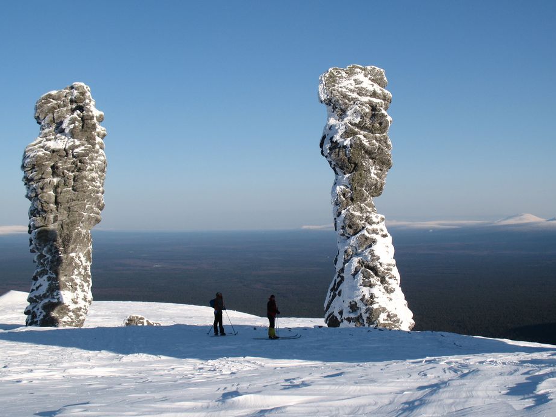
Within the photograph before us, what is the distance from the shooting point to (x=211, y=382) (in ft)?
28.1

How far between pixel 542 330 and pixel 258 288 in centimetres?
3989

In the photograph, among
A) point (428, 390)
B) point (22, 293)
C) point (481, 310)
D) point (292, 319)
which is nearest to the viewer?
point (428, 390)

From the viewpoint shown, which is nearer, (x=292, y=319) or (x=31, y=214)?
(x=31, y=214)

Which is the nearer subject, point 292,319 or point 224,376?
point 224,376

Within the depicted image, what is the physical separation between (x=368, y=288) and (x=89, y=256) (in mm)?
11956

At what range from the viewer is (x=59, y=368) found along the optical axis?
34.3ft

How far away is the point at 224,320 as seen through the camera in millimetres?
23746

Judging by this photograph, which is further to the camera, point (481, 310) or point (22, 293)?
point (481, 310)

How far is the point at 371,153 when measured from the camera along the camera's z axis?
19.5m

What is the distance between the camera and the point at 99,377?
31.7ft

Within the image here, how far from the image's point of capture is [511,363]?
363 inches

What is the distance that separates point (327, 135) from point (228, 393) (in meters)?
13.8

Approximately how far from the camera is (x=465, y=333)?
116ft

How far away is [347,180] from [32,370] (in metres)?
12.5

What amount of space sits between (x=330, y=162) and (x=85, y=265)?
11.0 metres

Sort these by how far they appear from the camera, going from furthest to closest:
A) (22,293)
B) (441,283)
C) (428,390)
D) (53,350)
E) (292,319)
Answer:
(441,283) → (22,293) → (292,319) → (53,350) → (428,390)

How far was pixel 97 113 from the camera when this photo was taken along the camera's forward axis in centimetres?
2265

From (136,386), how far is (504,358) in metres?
6.66

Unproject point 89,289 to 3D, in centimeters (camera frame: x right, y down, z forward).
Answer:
(-792, 340, 2224)

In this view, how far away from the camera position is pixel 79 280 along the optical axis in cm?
2155

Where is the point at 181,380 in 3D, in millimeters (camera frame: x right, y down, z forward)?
(-1626, 2901, 8940)

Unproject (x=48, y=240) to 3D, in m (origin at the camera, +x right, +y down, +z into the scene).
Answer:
(-9.22, 1.30, 21.29)
